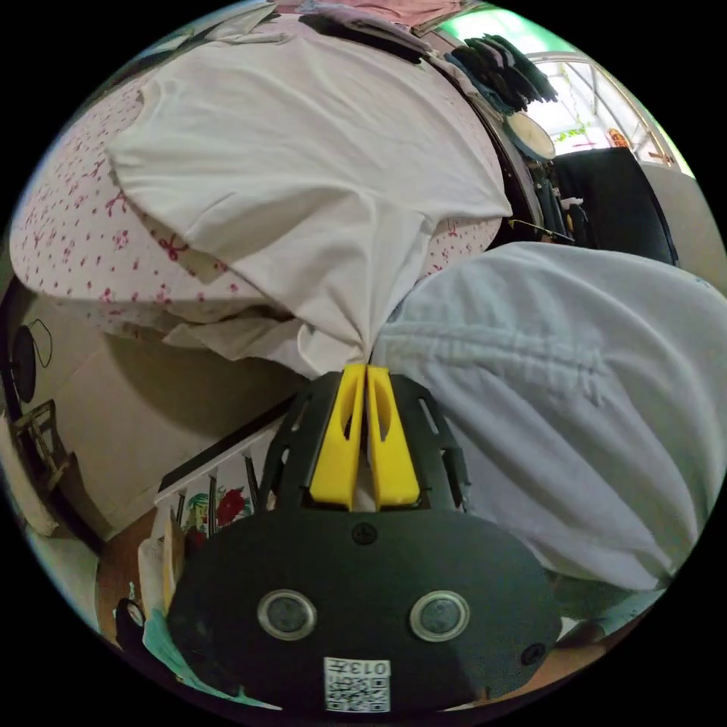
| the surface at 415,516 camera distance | 0.049 m. |
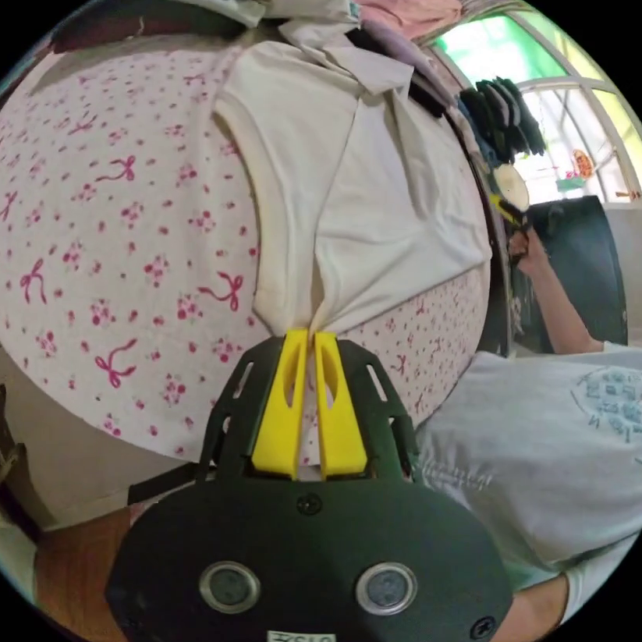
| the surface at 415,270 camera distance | 0.271 m. |
